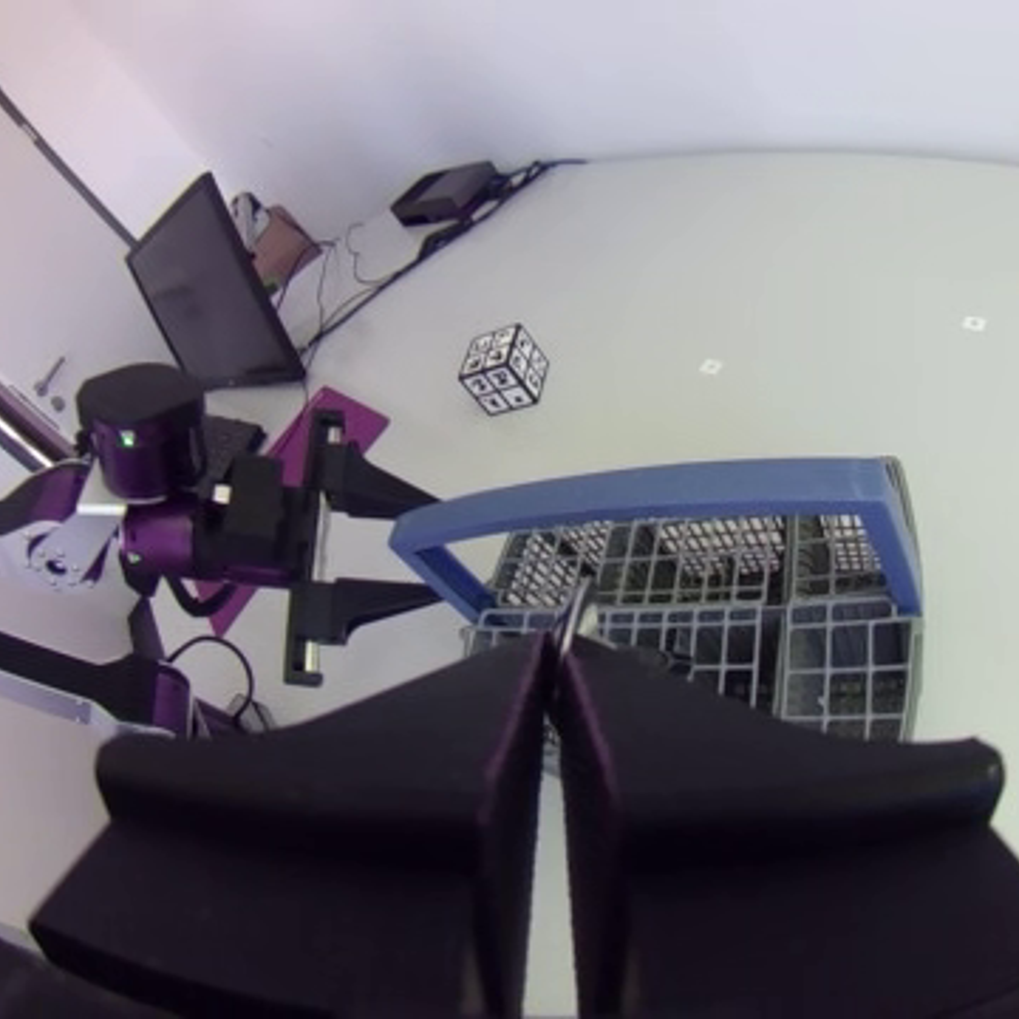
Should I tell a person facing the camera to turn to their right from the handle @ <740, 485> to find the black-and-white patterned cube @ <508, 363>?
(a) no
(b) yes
b
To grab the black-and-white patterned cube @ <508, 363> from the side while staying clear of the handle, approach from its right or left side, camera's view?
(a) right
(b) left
b
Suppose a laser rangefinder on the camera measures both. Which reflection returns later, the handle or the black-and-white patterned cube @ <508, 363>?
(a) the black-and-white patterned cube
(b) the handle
a
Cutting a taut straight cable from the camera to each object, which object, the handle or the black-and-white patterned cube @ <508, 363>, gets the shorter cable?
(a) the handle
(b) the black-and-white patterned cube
a
